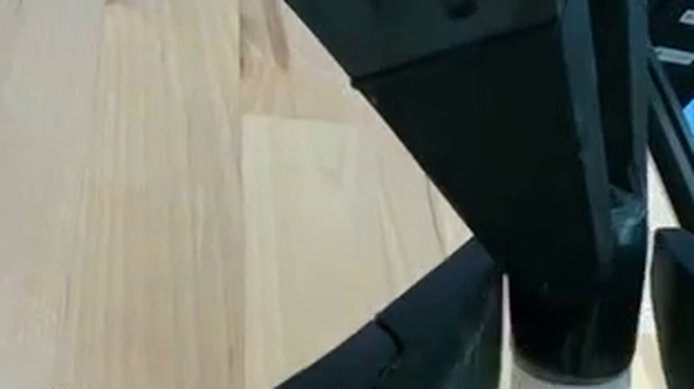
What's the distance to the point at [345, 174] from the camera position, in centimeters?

26.3

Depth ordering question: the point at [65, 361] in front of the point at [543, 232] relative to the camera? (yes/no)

No.

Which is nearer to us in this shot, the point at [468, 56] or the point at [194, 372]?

point at [468, 56]

